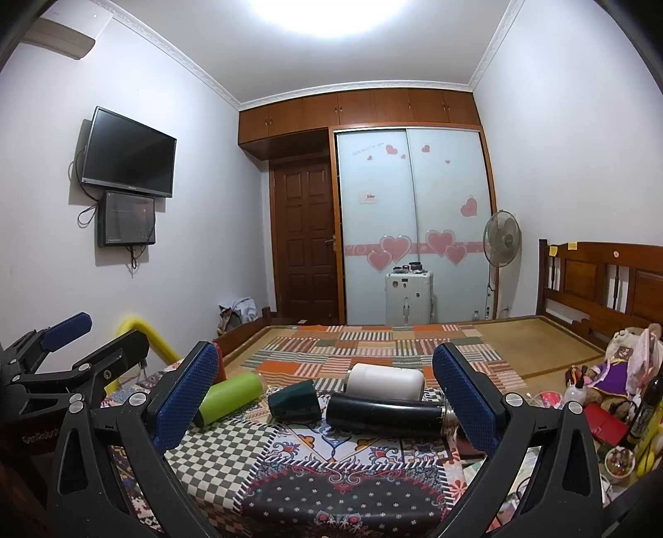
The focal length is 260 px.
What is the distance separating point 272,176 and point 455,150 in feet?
7.219

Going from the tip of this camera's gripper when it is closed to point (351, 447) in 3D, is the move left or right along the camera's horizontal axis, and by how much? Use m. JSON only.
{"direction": "right", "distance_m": 0.041}

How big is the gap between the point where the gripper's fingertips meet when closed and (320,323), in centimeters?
298.9

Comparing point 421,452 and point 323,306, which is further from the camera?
point 323,306

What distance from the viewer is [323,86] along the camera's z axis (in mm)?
2158

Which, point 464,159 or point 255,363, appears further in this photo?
point 464,159

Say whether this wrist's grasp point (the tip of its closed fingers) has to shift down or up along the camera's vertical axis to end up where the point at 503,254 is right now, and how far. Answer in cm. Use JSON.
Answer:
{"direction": "up", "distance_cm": 18.7}

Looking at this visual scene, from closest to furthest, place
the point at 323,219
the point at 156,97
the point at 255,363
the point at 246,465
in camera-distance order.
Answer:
the point at 246,465 < the point at 255,363 < the point at 156,97 < the point at 323,219

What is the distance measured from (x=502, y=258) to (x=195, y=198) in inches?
96.10

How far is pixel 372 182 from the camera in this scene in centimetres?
226.2

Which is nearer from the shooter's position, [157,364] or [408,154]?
[157,364]

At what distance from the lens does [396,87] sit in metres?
2.036

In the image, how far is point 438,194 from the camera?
2127 millimetres

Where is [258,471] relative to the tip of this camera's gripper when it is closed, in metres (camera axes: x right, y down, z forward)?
(-0.094, 0.243, 0.145)

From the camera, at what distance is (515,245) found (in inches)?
61.27

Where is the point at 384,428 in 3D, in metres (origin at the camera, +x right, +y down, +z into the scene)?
(0.093, 0.237, 0.336)

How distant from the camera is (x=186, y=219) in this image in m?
1.719

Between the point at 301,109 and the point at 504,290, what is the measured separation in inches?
104.51

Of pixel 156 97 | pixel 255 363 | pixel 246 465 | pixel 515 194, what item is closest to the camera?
pixel 246 465

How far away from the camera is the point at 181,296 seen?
164.5 centimetres

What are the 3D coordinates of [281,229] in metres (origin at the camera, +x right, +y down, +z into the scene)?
(-0.524, -0.552, 3.120)

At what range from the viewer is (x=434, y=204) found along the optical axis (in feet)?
7.047

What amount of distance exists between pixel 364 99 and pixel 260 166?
1.577 m

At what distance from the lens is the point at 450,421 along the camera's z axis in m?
0.296

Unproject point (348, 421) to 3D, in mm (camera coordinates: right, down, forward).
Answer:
(39, 234, 358)

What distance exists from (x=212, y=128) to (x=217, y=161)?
339 mm

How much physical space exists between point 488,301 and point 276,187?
8.984 ft
